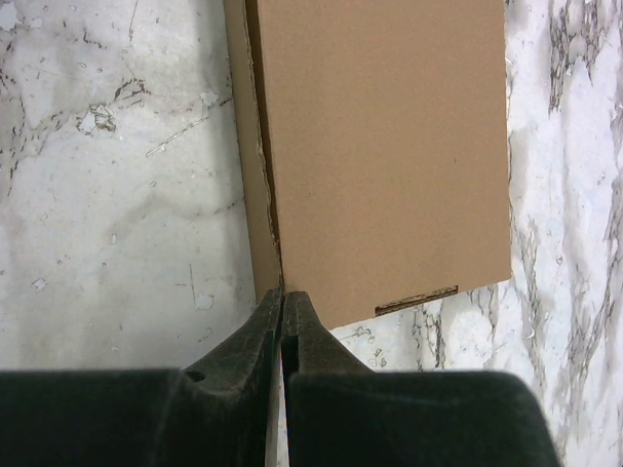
Fingertips: closer than 1 inch to the plain brown cardboard paper box at x=368, y=102? no
